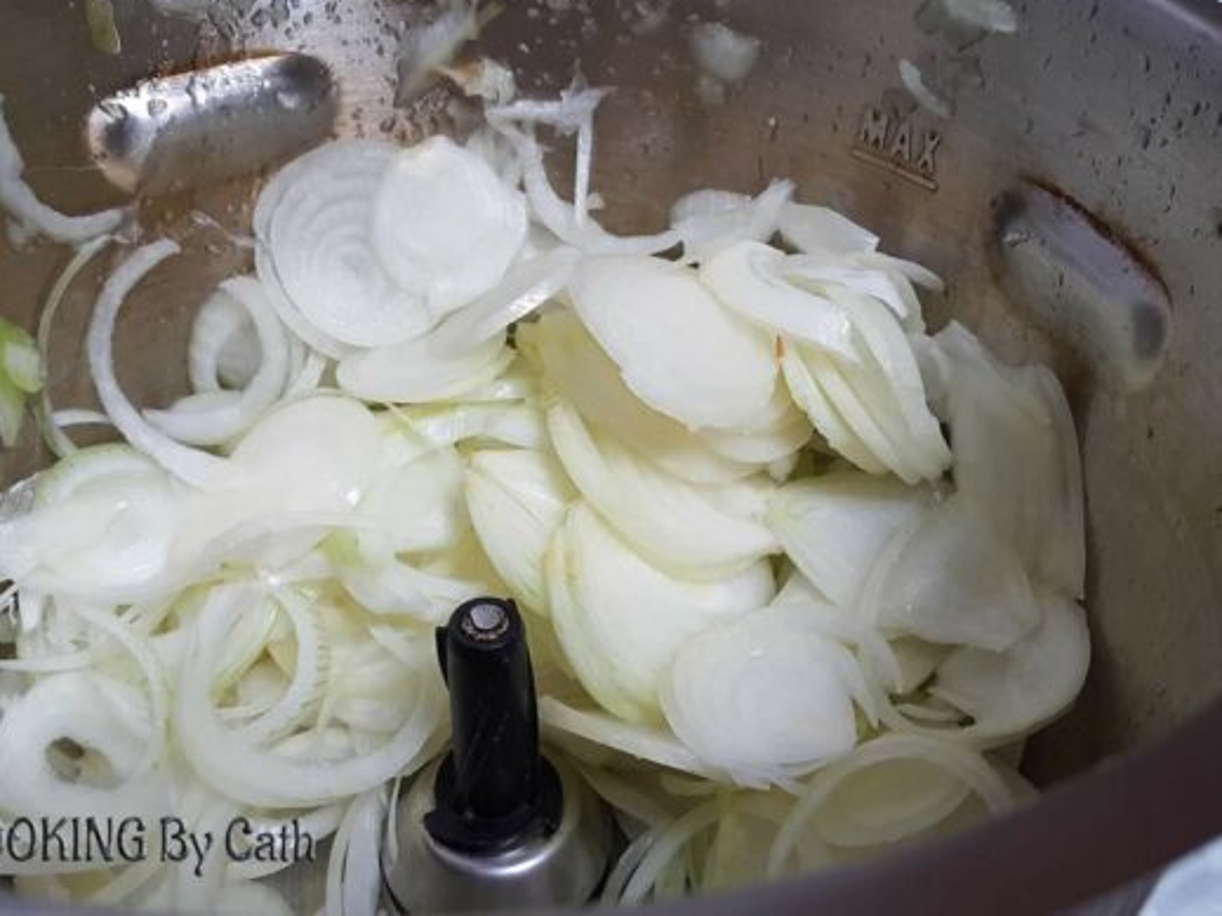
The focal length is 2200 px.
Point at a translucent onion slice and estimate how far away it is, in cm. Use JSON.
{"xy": [1032, 450], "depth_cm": 39.2}
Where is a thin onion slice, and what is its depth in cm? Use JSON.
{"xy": [109, 380], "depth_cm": 42.9}
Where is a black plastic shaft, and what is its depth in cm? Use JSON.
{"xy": [490, 735], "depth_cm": 35.5}
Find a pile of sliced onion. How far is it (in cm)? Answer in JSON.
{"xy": [535, 481], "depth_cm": 40.4}
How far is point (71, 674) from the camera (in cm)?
39.8
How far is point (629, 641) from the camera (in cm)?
38.1
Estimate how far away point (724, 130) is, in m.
0.435
